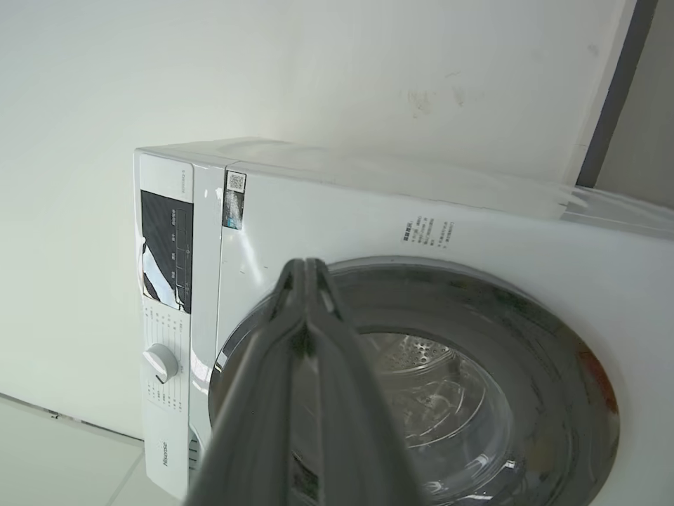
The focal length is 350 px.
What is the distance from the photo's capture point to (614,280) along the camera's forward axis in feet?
1.28

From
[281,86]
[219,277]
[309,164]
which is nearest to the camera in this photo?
[219,277]

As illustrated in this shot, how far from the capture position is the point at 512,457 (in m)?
0.47

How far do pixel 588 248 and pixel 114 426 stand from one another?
1.83 m

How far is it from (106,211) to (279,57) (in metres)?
0.77

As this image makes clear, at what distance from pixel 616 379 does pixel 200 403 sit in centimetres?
53.9

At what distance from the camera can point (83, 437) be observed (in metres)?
1.39

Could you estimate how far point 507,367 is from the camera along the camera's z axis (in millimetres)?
413

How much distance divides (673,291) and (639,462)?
24.6cm

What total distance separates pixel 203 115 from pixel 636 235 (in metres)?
0.97

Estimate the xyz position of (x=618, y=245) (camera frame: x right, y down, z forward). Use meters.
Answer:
(0.286, -0.008, 0.377)

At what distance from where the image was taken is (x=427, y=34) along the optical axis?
0.84 m

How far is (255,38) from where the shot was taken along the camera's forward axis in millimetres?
869

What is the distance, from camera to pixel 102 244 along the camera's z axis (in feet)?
3.77

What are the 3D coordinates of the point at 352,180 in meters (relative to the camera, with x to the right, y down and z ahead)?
(0.016, -0.088, 0.416)

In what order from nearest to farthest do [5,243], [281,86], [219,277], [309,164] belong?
[219,277] → [309,164] → [281,86] → [5,243]

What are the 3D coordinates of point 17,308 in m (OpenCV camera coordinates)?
(-1.329, 0.234, 1.289)

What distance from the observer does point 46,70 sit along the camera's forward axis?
962 mm

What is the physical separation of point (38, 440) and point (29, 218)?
0.96 meters

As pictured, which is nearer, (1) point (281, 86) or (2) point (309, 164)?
(2) point (309, 164)

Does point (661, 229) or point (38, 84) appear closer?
point (661, 229)

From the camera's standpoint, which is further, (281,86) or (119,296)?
(119,296)

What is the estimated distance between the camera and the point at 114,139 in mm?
1012
